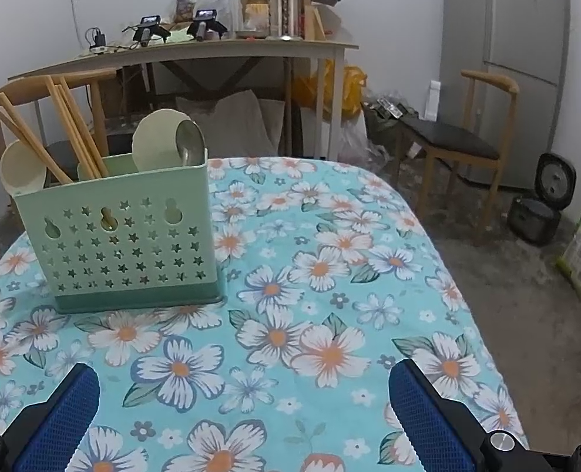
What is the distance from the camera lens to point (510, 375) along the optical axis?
2.850ft

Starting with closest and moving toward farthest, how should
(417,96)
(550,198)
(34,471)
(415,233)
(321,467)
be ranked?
(34,471)
(321,467)
(415,233)
(550,198)
(417,96)

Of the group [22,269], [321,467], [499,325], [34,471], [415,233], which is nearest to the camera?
[34,471]

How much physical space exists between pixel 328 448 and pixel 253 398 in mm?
70

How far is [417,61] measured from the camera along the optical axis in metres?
2.152

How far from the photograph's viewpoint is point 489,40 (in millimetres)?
1537

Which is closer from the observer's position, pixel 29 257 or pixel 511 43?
pixel 29 257

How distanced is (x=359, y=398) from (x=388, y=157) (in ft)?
5.377

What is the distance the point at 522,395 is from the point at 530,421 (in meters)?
0.090

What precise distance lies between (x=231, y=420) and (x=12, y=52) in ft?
7.244

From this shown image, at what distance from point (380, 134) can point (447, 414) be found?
2.128 m

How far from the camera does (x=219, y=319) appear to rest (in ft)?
1.066

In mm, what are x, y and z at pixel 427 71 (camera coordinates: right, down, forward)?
(963, -1135, 2188)

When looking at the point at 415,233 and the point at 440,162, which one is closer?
the point at 415,233

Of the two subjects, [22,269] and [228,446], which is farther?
[22,269]

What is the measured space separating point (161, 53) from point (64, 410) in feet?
3.772

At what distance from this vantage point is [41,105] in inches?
66.41

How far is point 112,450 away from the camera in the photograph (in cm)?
20.0

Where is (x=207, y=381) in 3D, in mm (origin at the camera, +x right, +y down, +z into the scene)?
(-65, 115, 265)

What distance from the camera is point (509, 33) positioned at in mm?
1491

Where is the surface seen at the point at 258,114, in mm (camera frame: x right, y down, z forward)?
(-139, -576, 1642)

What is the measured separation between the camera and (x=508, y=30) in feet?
4.859

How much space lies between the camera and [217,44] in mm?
977
